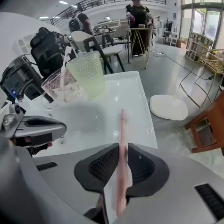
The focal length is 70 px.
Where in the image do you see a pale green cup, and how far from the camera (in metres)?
[87, 74], 0.137 metres

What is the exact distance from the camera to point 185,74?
762 mm

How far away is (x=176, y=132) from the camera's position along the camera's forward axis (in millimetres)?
655

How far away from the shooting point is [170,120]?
20.02 inches

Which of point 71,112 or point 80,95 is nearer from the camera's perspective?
point 71,112

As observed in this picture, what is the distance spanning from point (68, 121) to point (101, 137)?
0.361ft

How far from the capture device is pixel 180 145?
0.567 meters

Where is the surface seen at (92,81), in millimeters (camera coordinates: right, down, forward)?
(-45, -69, 154)

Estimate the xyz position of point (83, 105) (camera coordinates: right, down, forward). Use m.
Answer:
(-0.076, -0.017, 0.187)

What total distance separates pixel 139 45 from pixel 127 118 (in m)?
1.533

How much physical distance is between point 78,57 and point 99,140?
201 millimetres

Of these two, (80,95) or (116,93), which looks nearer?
(116,93)

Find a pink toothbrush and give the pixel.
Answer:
[122, 139]

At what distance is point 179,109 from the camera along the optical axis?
1.681ft

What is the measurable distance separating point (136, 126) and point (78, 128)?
0.404 feet

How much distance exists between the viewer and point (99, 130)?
0.138 metres

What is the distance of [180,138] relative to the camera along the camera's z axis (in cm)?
60.3

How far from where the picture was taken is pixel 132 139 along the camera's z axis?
11.2 centimetres

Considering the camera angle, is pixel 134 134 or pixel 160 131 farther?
pixel 160 131
